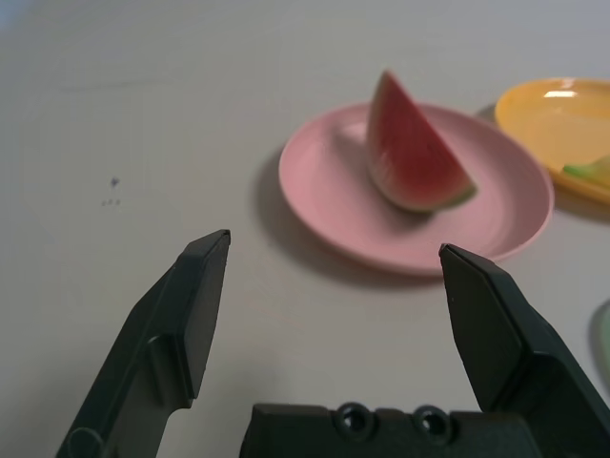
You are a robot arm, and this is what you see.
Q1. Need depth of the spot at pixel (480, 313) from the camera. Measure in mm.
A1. 99

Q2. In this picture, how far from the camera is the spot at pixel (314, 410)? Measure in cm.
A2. 6.2

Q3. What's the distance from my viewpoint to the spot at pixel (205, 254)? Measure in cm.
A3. 10.4

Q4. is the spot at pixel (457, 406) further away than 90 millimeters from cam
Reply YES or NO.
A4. YES

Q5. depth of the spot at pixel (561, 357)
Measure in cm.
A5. 7.7

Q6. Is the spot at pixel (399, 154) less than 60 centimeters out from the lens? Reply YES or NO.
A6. YES

